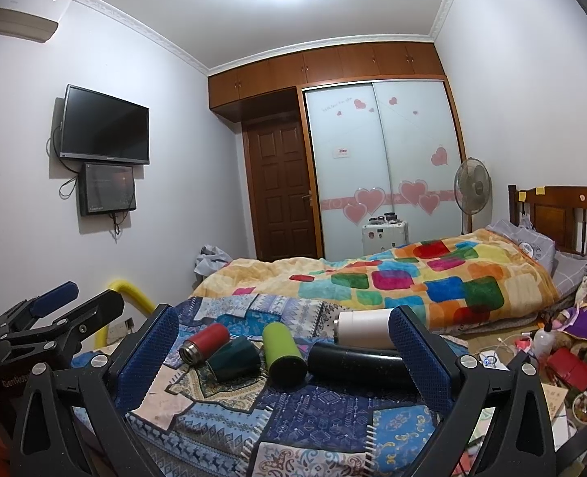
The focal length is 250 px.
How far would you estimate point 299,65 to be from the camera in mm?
2143

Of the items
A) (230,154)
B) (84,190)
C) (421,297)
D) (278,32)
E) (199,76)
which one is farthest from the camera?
(230,154)

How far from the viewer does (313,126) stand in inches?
89.52

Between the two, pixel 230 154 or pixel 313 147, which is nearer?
pixel 313 147

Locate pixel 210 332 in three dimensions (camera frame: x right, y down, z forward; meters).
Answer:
(-0.181, 0.207, 0.507)

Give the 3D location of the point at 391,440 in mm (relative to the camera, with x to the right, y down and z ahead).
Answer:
(127, 255, 224)

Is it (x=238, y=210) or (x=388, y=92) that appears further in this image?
(x=238, y=210)

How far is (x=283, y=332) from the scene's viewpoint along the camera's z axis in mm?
479

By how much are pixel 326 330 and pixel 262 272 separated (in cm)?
48.0

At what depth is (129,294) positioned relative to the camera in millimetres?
1291

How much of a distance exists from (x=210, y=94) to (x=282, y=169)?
126.7 centimetres

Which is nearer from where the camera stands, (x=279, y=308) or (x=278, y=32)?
(x=279, y=308)

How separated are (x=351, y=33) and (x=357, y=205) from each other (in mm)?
1805

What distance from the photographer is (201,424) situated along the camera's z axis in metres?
0.274

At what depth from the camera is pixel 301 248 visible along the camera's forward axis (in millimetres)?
3081

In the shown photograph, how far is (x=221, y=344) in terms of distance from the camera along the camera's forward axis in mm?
508

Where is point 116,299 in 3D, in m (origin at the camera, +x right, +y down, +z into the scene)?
(-0.114, 0.040, 0.130)

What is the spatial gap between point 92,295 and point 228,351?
46.68 inches

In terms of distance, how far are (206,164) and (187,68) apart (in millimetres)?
1078

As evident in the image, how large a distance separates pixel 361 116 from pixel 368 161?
45.6cm

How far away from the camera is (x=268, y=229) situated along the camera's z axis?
10.363ft

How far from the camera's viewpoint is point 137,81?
135.3 centimetres

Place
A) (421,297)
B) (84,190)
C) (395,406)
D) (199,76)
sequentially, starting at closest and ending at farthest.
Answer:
(395,406) → (421,297) → (84,190) → (199,76)
